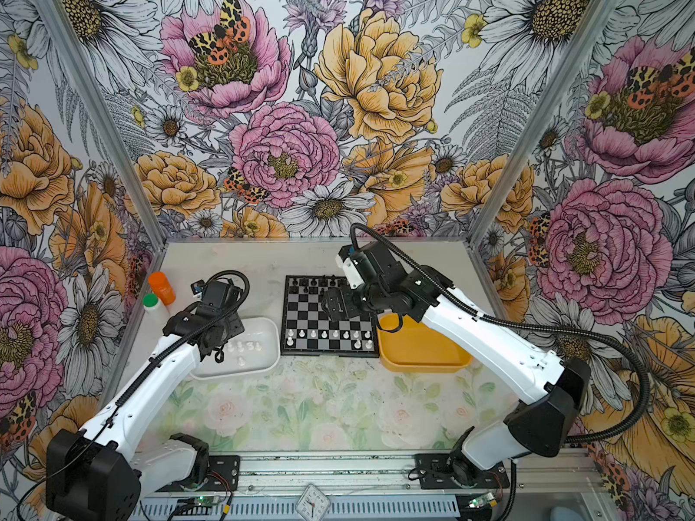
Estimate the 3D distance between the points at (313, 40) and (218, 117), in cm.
32.6
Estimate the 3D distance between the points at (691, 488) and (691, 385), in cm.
18.0
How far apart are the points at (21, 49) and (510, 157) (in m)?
1.271
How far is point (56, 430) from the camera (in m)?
0.754
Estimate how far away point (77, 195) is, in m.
0.838
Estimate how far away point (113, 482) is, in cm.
38.7
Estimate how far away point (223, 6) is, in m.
0.755
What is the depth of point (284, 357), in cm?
94.0
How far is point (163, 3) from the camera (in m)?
0.748
